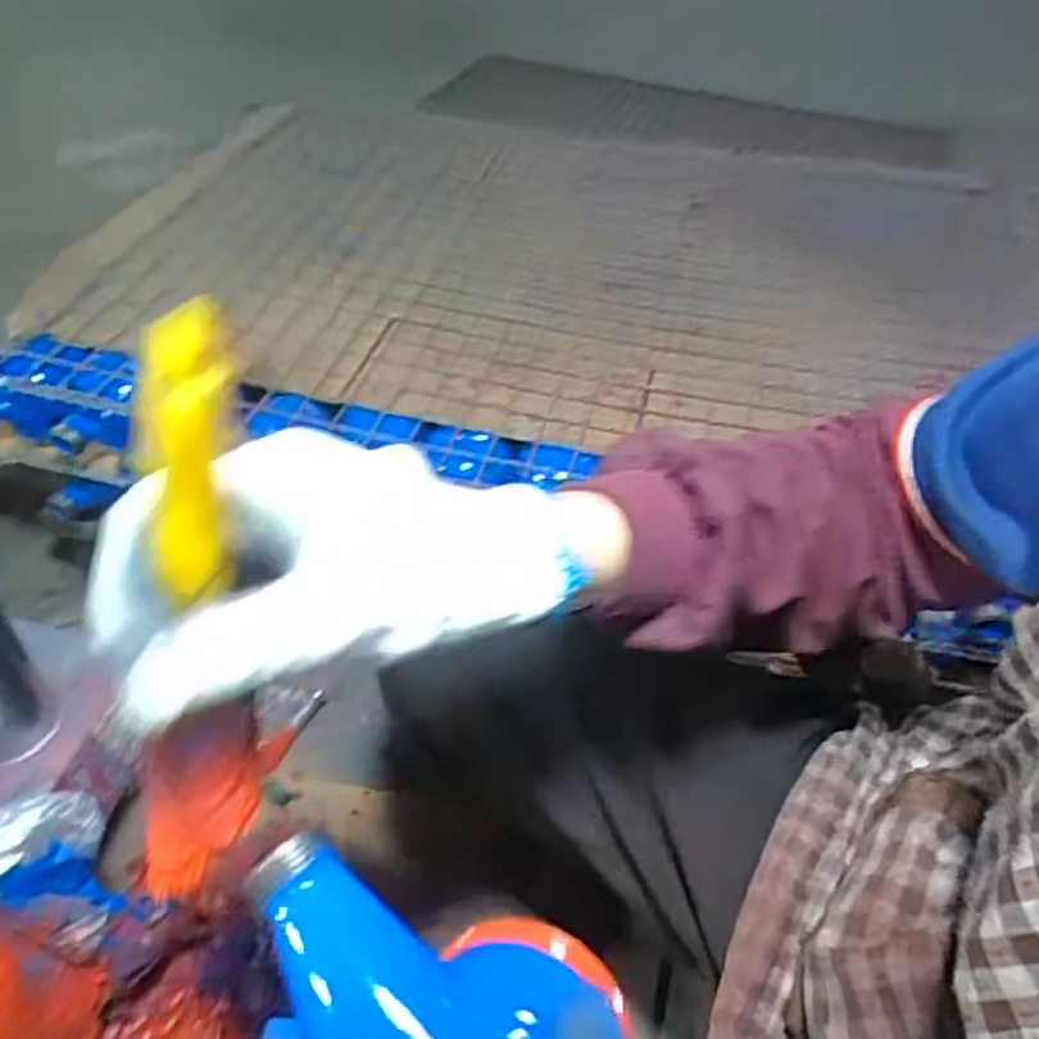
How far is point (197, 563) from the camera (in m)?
0.209
